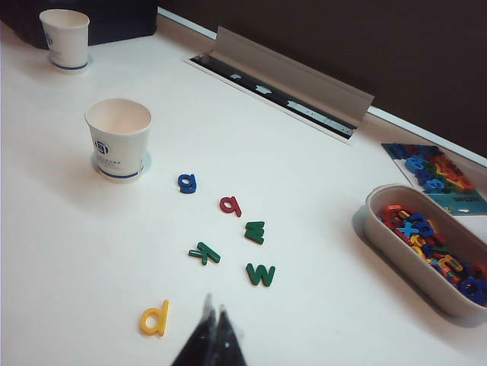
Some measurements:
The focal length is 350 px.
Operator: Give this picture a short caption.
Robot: Colorful letters on a white table
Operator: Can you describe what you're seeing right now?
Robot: I see a white table with several colorful plastic letters scattered on it, two white cups on the left, and a tray full of more letters on the right.
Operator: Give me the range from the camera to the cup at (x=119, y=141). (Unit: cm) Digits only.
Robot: 38
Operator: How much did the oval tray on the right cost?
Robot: I can't tell what the tray cost just from looking at it.
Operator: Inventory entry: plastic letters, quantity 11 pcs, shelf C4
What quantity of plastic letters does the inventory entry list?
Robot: The entry lists 11 pcs of plastic letters.
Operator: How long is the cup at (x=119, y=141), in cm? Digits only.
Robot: 10
